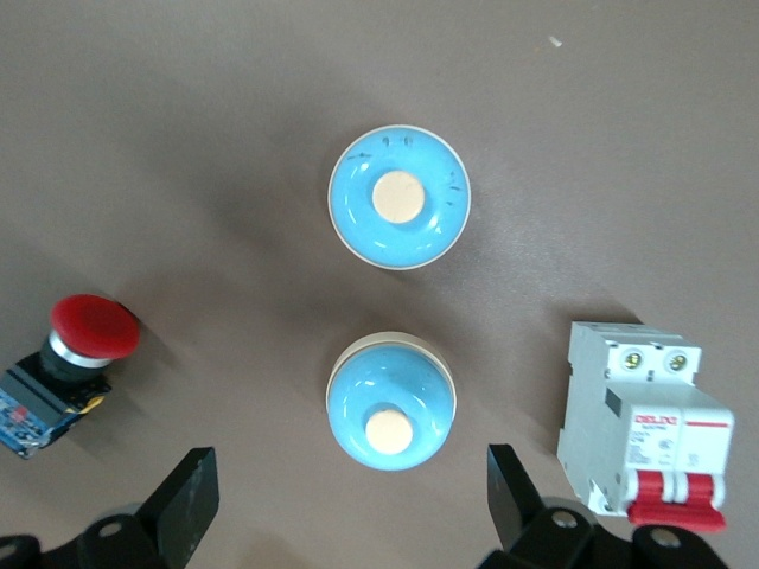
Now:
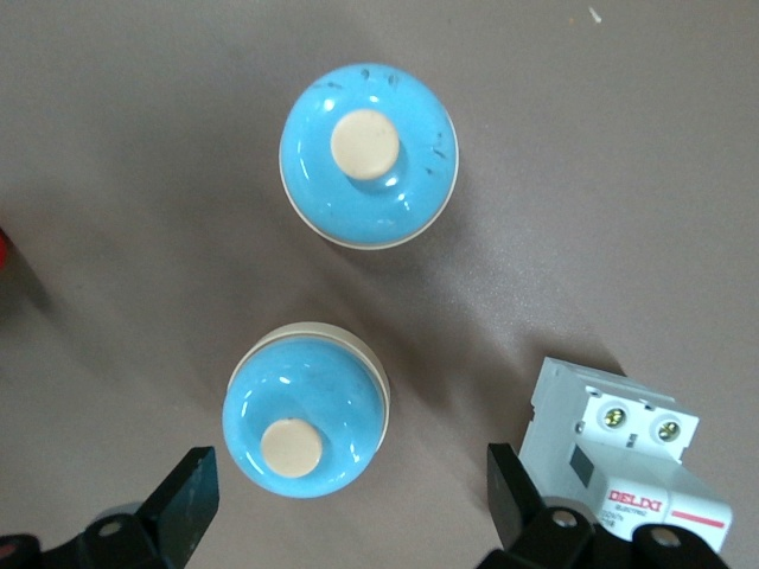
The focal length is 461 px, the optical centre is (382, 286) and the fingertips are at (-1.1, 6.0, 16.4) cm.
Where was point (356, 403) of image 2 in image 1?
[429, 389]
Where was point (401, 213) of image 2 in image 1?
[434, 237]
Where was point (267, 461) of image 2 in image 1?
[373, 445]
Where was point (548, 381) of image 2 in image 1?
[578, 341]
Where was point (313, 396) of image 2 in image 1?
[396, 389]
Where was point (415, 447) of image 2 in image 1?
[481, 414]
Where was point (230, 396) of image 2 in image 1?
[331, 403]
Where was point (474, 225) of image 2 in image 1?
[492, 229]
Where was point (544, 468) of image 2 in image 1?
[588, 410]
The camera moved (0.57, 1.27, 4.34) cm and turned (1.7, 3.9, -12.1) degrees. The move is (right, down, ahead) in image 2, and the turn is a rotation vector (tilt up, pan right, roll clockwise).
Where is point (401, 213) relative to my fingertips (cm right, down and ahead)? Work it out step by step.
Same point in image 1: (434, 237)
Lens distortion: small
Corrected for the turn = (434, 237) rotated by (-1.7, -3.9, 12.1) degrees = (410, 260)
Disparity in y = 260 - 213 = 47 px
Pixels from centre = 260 - 286 = -26 px
Depth = (focal length * move down - pixels from centre * move ahead) / disparity = (461 * 1.27 - (-26) * 4.34) / 47 = (585.47 - (-112.84)) / 47 = 698.31 / 47 = 14.9 cm
Right of the camera = (x - centre x) * depth / focal length = (401 - 382) * 14.9 / 461 = 0.6 cm
Down from the camera = (y - centre y) * depth / focal length = (213 - 286) * 14.9 / 461 = -2.4 cm
Offset = (right, down, depth) - fingertips = (0.6, -2.4, 14.9) - (-1.1, 6.0, 16.4) = (1.7, -8.4, -1.5) cm
Would the fingertips close on that exact spot? no
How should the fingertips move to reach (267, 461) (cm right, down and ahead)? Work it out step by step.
Same point in image 1: (373, 445)
Lens distortion: small
Corrected for the turn = (373, 445) rotated by (-1.7, -3.9, 12.1) degrees = (306, 453)
Disparity in x = 306 - 267 = 39 px
Pixels from centre = 306 - 382 = -76 px
Depth = (focal length * move right - pixels from centre * move ahead) / disparity = (461 * 0.57 - (-76) * 4.34) / 39 = (262.77 - (-329.84)) / 39 = 592.61 / 39 = 15.2 cm
Right of the camera = (x - centre x) * depth / focal length = (267 - 382) * 15.2 / 461 = -3.8 cm
Down from the camera = (y - centre y) * depth / focal length = (461 - 286) * 15.2 / 461 = 5.8 cm
Offset = (right, down, depth) - fingertips = (-3.8, 5.8, 15.2) - (-1.1, 6.0, 16.4) = (-2.7, -0.2, -1.2) cm
Would the fingertips close on that exact spot? maybe
